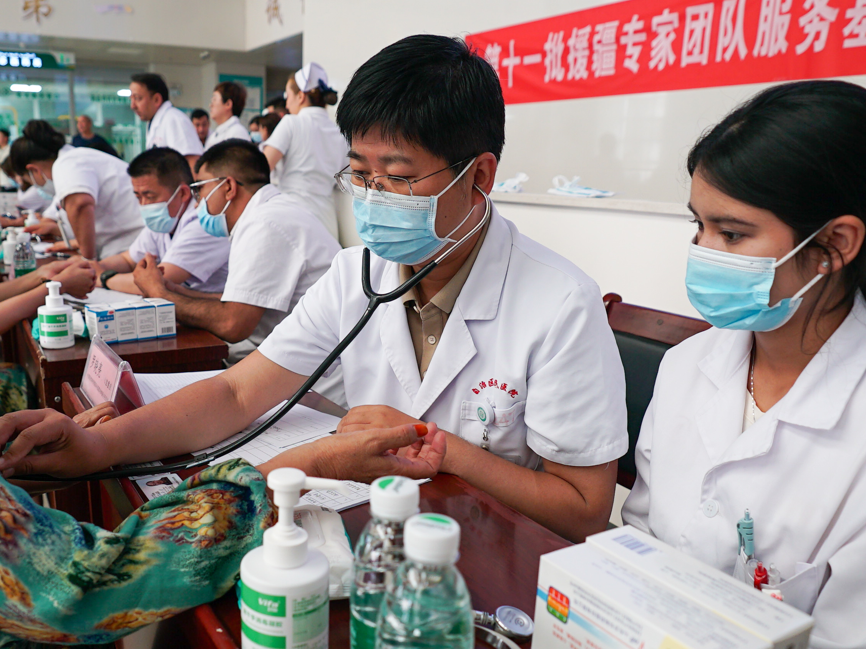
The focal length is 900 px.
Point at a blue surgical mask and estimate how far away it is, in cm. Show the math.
Pixel: (740, 289)
Opposite edges: (685, 282), (823, 278)
Apparent size = √((823 − 685)² + (282 − 278)²) = 138 px
Real size ≈ 13.3 cm
Distance = focal length × real size / apparent size = 900 × 13.3 / 138 = 86.7 cm
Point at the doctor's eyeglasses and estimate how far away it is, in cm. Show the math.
Pixel: (387, 180)
Opposite edges: (338, 183), (473, 157)
Apparent size = √((473 − 338)² + (183 − 157)²) = 137 px
Real size ≈ 15.8 cm
Distance = focal length × real size / apparent size = 900 × 15.8 / 137 = 103.8 cm
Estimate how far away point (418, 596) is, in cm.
50.8
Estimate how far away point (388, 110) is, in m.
0.982
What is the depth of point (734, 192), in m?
0.842
